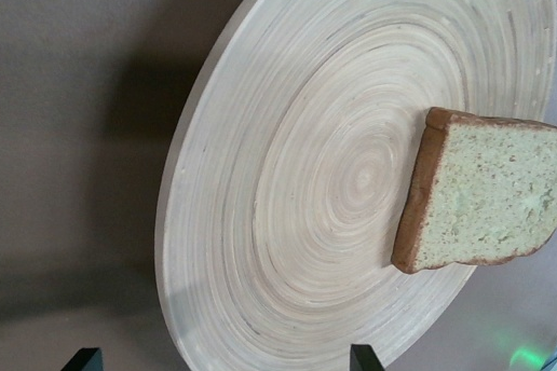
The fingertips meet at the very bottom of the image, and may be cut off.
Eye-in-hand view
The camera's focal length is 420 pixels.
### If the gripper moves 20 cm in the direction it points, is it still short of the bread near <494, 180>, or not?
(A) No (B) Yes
(A) No

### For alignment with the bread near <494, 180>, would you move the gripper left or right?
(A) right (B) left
(A) right

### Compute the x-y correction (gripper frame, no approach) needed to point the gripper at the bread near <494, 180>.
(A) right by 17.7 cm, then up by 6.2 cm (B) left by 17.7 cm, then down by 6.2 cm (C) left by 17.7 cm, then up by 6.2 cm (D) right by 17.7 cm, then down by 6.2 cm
(A) right by 17.7 cm, then up by 6.2 cm

